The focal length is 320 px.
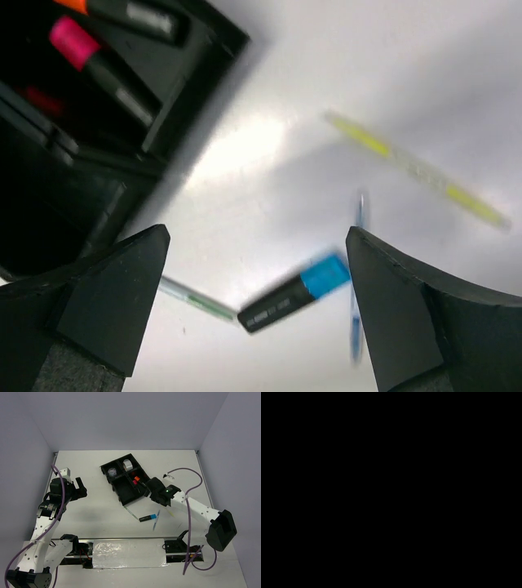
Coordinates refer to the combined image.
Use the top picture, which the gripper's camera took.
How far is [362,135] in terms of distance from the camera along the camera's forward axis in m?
0.233

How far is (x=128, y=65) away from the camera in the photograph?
0.259 metres

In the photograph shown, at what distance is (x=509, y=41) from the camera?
7.94 inches

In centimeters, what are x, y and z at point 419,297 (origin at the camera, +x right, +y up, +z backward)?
(3.7, -2.6, -7.8)

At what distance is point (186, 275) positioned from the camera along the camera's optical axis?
0.294 metres

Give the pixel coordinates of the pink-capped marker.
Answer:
(82, 49)

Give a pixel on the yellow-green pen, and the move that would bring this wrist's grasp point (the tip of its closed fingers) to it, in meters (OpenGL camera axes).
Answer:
(416, 171), offset (0.113, 0.035, -0.082)

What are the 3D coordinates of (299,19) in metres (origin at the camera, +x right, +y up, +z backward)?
(0.022, 0.124, -0.225)

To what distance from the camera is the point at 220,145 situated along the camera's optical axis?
259 millimetres

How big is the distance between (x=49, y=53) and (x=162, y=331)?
27.1 cm

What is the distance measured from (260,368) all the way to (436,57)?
29.7cm

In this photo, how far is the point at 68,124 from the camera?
204 millimetres

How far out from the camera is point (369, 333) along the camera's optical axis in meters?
0.117

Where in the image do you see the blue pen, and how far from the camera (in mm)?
(355, 333), 271 mm

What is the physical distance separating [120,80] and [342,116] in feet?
0.565

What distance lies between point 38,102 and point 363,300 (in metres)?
0.225

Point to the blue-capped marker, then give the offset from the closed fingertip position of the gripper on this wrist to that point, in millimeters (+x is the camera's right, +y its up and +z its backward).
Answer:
(294, 293), offset (27, -61, -109)

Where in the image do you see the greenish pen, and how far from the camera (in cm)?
(197, 298), 29.7 cm

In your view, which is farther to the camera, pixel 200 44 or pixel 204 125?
pixel 204 125

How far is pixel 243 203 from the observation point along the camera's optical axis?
0.266 m

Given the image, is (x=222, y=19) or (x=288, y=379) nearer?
(x=222, y=19)

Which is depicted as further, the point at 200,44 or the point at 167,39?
the point at 167,39

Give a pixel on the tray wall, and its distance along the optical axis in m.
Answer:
[188,107], 0.220 m
